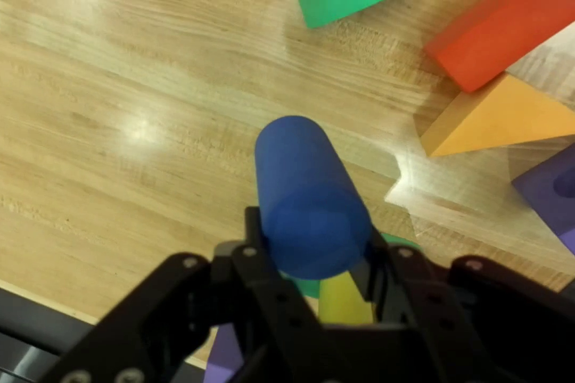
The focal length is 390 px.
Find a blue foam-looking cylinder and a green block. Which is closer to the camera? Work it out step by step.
Blue foam-looking cylinder: at (315, 218), depth ≈ 14.0 cm
Green block: at (325, 15), depth ≈ 26.1 cm
Comparison: 14.0 < 26.1
Closer to the camera: blue foam-looking cylinder
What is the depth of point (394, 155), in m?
0.333
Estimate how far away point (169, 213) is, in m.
0.416
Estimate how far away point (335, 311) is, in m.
0.267
